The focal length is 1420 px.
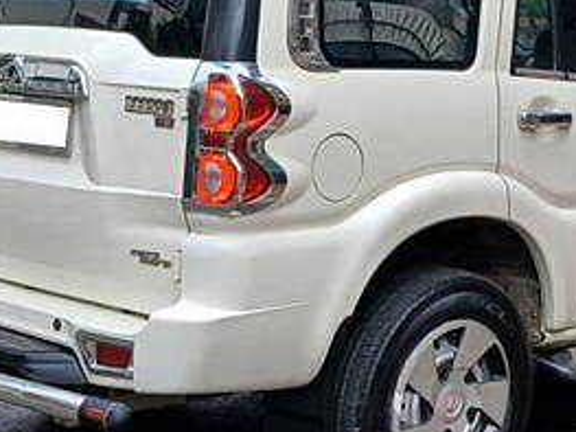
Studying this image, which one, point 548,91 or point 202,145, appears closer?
point 202,145

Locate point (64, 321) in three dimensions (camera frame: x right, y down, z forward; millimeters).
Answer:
(-567, 266, 3693)

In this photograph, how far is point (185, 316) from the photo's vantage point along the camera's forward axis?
3.51 meters

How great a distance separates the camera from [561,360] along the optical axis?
14.6 feet

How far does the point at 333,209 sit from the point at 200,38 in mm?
562

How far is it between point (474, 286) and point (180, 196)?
0.98m

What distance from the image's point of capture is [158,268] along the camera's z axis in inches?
141

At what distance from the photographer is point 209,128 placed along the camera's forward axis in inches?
138

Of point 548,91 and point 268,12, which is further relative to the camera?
point 548,91

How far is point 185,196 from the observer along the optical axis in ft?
11.6

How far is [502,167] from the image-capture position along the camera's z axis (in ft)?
13.6

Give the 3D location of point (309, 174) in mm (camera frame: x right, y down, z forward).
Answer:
(56, -106, 3638)

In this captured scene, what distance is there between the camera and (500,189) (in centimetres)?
410

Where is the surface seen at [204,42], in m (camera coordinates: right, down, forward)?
(-0.21, -0.43, 3.58)

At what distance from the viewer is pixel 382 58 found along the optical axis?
3884 mm

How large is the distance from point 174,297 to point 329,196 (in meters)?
0.48

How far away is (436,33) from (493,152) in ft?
1.25

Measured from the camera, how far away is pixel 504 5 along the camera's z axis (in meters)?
4.22

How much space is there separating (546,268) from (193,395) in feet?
4.21

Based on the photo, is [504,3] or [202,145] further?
[504,3]

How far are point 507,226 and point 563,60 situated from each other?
0.59 m
